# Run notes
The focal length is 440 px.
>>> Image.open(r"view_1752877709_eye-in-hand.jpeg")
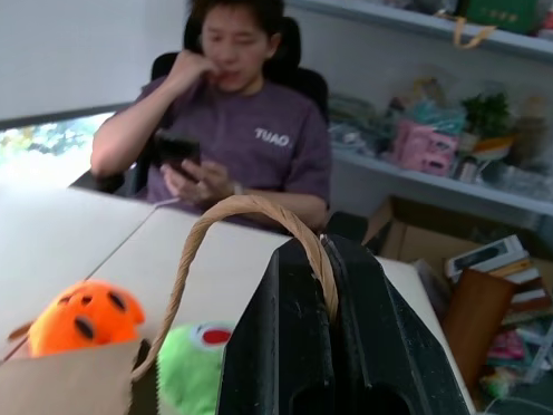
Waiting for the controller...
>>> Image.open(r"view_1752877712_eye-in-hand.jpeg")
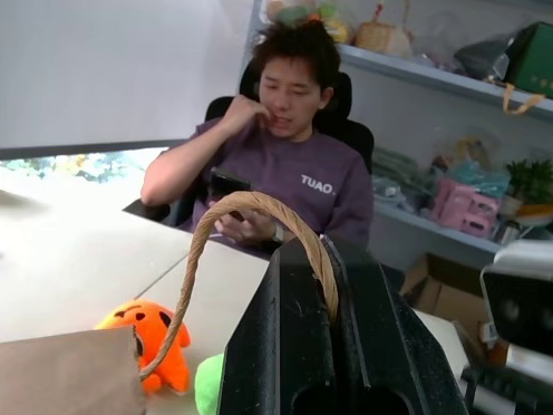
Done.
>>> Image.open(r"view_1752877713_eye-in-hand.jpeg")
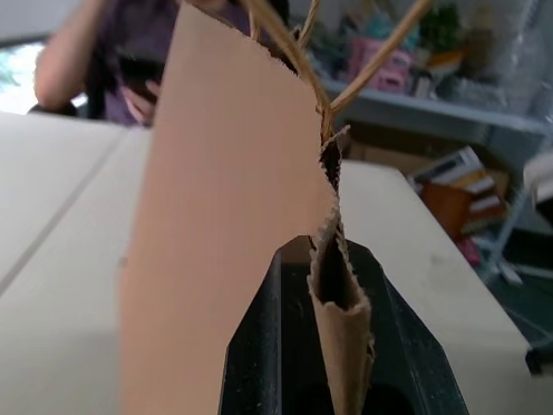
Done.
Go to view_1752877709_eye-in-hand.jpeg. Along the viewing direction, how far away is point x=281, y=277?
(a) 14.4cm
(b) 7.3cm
b

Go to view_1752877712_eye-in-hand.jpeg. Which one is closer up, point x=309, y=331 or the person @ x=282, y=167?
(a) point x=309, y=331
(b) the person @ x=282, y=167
a

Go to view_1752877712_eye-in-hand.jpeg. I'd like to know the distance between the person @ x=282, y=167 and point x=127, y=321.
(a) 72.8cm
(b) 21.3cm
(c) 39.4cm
a

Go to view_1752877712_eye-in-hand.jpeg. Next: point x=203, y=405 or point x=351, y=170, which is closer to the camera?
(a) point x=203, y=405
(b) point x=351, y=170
a

